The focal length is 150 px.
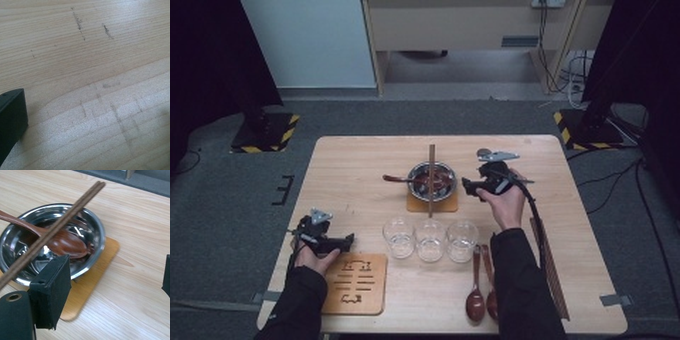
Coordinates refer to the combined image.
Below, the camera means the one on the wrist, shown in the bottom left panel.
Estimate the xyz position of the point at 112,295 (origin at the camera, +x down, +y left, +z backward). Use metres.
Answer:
(0.054, -0.036, -0.200)

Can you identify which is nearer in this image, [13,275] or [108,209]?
[13,275]

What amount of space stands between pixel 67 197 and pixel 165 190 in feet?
4.07

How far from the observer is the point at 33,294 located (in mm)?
71

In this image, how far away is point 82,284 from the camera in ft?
0.69

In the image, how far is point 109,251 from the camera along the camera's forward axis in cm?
23.7

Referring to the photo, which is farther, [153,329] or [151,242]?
[151,242]

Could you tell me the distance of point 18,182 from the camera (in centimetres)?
38.2

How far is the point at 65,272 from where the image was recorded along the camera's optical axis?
90mm

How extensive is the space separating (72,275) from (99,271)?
0.06 metres

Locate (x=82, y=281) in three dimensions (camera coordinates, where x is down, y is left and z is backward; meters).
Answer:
(0.036, 0.003, -0.213)

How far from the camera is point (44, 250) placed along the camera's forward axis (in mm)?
247

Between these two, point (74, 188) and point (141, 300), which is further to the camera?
point (74, 188)

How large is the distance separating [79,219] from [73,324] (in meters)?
0.14

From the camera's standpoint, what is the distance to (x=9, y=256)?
0.664ft

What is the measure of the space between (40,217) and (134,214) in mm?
167

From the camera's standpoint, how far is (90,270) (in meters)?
0.22
